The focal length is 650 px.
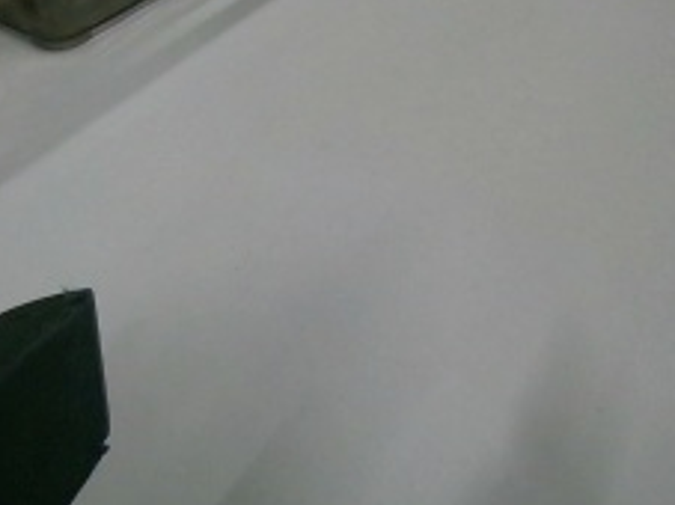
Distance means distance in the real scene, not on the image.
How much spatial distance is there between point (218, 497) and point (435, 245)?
0.271ft

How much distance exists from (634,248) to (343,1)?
13.9cm

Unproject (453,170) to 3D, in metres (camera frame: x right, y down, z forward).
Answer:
(0.034, -0.024, 0.187)

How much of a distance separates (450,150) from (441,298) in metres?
0.056

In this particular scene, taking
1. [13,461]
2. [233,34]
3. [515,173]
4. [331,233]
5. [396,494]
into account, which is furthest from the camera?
[233,34]

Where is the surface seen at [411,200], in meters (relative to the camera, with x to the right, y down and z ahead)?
(0.021, -0.014, 0.178)

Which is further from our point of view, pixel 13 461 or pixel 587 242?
pixel 587 242

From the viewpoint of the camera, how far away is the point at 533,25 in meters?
0.243

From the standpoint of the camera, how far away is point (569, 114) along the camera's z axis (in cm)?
20.9

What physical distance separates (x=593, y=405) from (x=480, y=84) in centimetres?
11.7

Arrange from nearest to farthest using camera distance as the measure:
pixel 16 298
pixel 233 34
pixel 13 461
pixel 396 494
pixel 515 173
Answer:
pixel 13 461 < pixel 396 494 < pixel 16 298 < pixel 515 173 < pixel 233 34

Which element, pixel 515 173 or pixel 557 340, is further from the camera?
pixel 515 173

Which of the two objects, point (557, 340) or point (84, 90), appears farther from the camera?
point (84, 90)

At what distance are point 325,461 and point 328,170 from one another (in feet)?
0.278

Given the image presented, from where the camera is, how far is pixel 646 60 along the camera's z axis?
234 mm

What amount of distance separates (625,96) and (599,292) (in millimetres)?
91

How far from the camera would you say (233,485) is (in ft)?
0.408

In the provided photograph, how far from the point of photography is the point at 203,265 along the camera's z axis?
0.158m

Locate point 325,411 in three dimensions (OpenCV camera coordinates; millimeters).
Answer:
(-2, 34, 136)

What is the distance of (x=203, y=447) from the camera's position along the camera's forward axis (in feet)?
0.423

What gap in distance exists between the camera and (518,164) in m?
0.191

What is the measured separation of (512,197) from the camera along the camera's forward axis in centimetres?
18.2

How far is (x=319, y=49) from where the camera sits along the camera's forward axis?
221 millimetres
